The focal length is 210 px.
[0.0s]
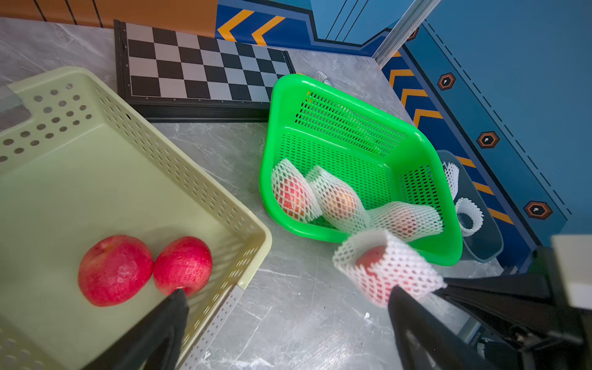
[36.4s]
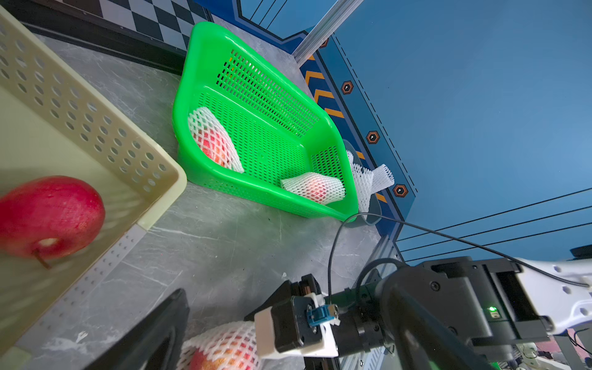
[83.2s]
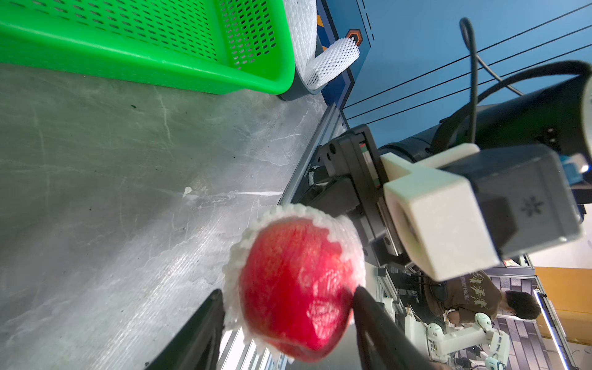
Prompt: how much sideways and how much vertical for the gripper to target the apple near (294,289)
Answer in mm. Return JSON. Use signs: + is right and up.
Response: {"right_mm": 2, "up_mm": 8}

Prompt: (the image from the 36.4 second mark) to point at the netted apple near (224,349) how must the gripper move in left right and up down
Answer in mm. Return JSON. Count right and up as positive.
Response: {"right_mm": -60, "up_mm": -128}

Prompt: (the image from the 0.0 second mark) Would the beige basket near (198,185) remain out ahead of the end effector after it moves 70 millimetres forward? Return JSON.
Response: {"estimate": true}

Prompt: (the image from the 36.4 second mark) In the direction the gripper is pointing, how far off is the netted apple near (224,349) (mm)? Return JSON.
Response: {"estimate_mm": 43}

